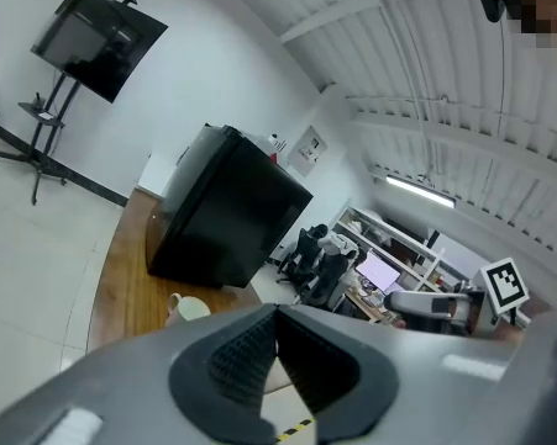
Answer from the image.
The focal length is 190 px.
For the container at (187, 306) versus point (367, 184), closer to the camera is the container at (187, 306).
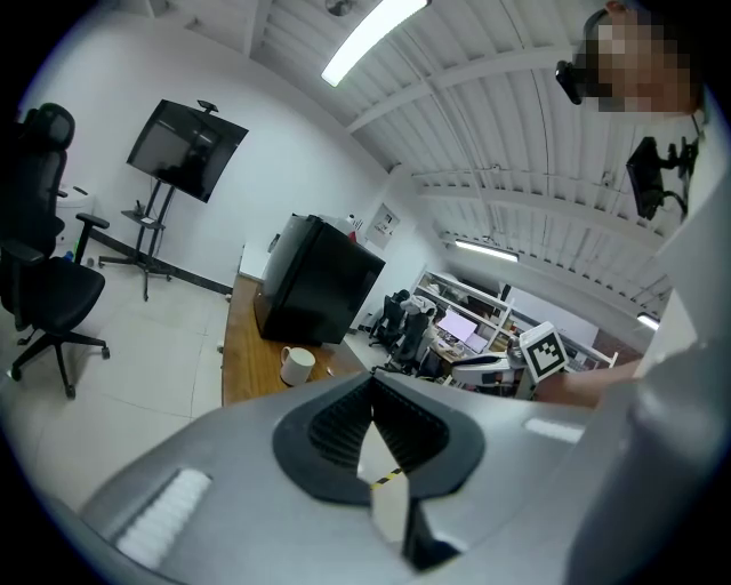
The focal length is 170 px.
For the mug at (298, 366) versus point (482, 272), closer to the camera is the mug at (298, 366).
